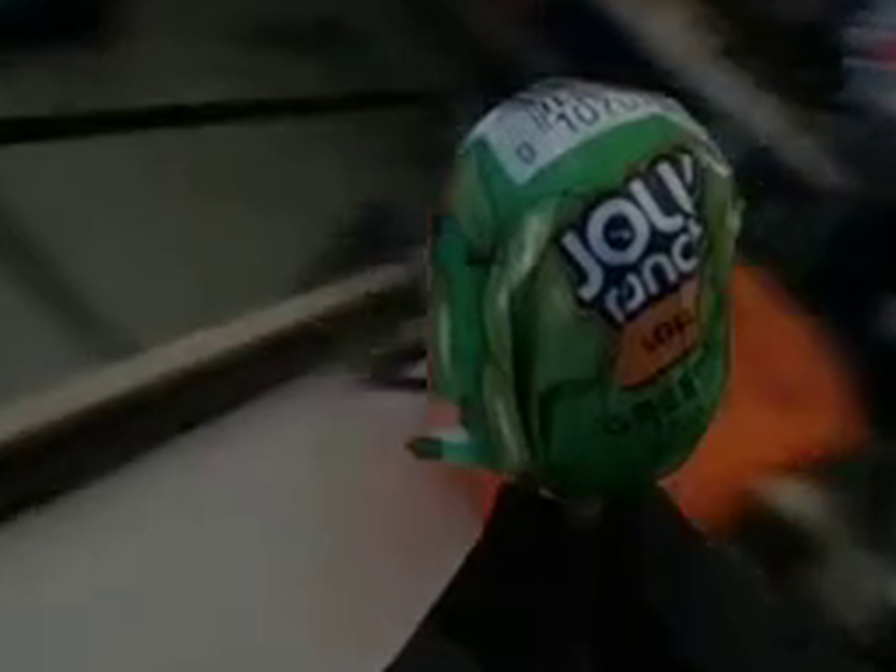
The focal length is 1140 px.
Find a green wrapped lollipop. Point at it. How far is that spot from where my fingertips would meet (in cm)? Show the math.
Where the fingertips would meet: pixel (596, 544), depth: about 11.0 cm
Green wrapped lollipop: pixel (589, 285), depth: about 9.5 cm
Forward = object depth - fingertip depth = 9.5 - 11.0 = -1.5 cm
Right of the fingertips: about -0.2 cm
Down from the fingertips: about -2.4 cm
Straight-line distance = sqrt(forward^2 + right^2 + down^2) = sqrt((-1.5)^2 + (-0.2)^2 + (-2.4)^2) = 2.8 cm
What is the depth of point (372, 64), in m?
3.579
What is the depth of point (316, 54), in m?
3.325
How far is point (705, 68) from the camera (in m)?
2.837
